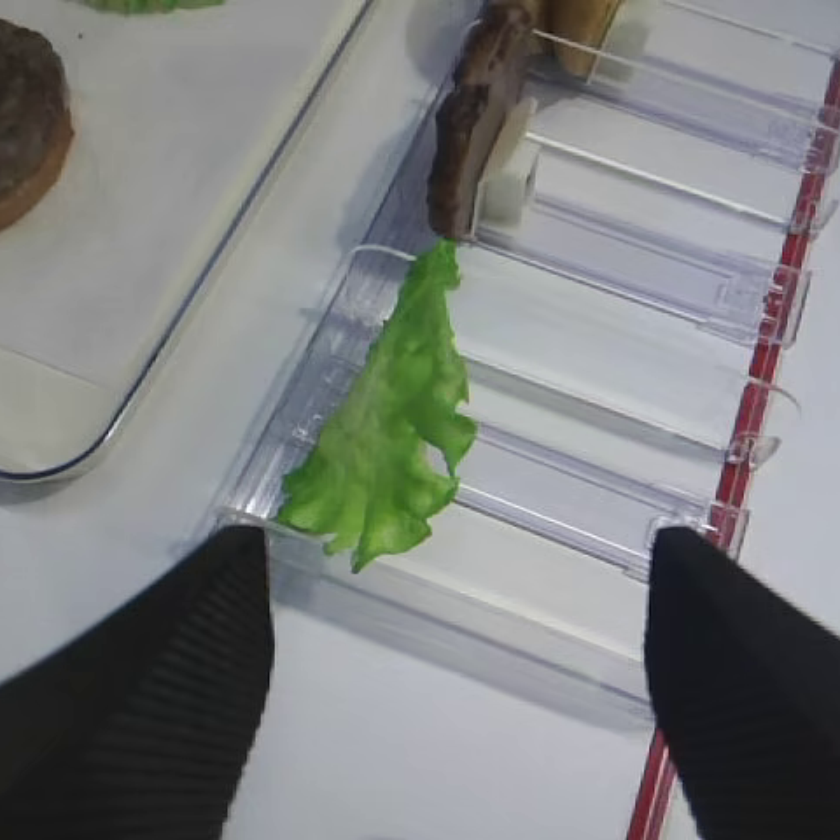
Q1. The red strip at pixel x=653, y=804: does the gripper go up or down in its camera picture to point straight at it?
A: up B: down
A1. B: down

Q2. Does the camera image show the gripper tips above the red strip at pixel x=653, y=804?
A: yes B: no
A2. A: yes

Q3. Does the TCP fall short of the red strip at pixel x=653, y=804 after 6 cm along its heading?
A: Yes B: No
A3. A: Yes

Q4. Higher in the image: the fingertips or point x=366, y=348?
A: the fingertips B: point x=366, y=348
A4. B: point x=366, y=348

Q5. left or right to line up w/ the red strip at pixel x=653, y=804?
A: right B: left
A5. A: right

